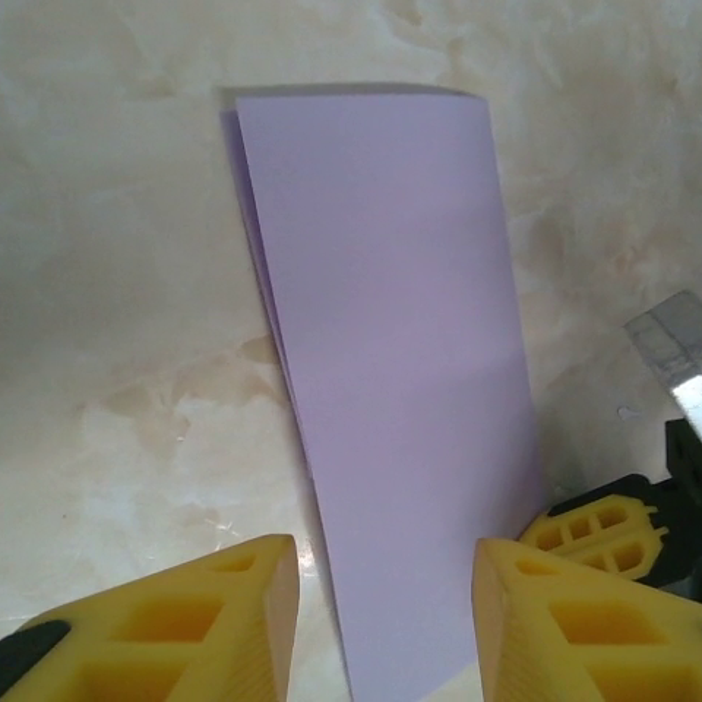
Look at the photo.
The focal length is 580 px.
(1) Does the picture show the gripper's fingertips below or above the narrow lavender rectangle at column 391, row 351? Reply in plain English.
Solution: The gripper's fingertips appear below the narrow lavender rectangle at column 391, row 351 in the picture.
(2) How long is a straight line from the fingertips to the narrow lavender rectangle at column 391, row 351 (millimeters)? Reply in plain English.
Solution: Measured from the fingertips, the narrow lavender rectangle at column 391, row 351 is 96 mm away.
